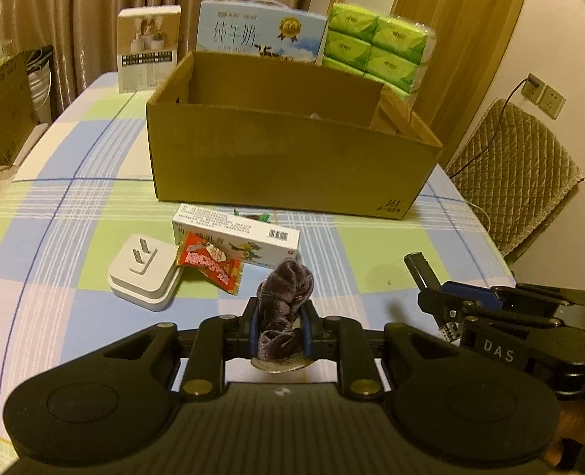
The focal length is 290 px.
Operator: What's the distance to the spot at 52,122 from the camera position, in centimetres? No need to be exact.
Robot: 111
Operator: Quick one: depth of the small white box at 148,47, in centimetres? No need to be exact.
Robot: 44
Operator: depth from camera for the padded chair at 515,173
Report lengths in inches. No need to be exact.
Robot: 27
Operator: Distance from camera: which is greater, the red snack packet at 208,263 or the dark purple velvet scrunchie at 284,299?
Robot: red snack packet
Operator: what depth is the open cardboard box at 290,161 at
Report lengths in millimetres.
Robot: 301
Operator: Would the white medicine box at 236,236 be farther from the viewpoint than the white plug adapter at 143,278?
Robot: Yes
